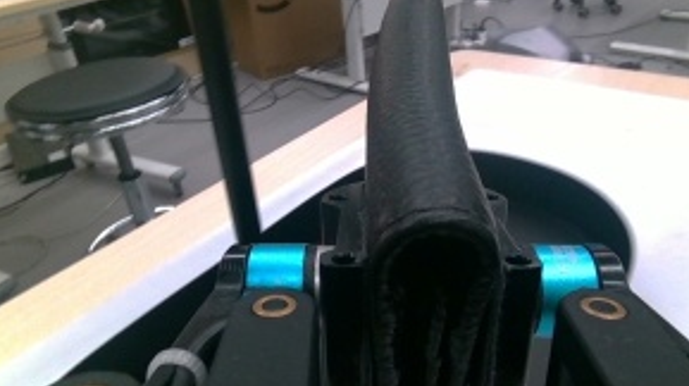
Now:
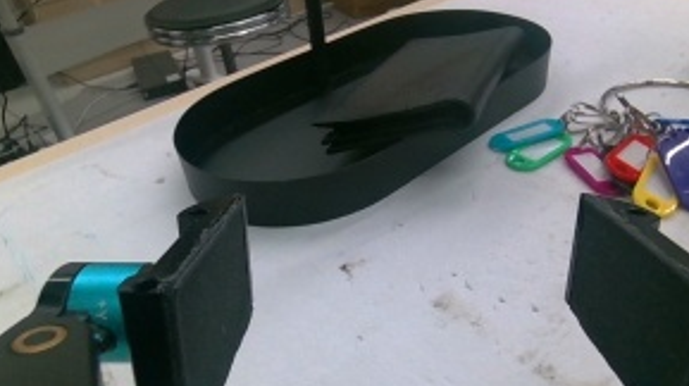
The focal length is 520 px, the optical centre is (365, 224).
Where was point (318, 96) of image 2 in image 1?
hidden
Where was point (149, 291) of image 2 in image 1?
on the gripper
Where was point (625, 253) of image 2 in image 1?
on the gripper
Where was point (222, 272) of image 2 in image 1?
on the gripper
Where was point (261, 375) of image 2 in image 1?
out of view
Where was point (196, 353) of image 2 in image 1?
on the gripper
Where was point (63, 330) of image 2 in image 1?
on the gripper
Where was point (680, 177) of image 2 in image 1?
out of view
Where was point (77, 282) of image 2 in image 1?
on the gripper
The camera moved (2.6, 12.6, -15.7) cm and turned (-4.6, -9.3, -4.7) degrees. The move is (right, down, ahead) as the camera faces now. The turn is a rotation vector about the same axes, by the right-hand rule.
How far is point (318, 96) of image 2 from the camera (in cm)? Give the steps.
Same point in image 1: hidden, so can't triangulate
Depth by eye ~ 40.7 cm
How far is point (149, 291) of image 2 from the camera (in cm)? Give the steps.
Same point in image 1: it moves with the camera, so can't triangulate
Depth by eye ~ 7.2 cm
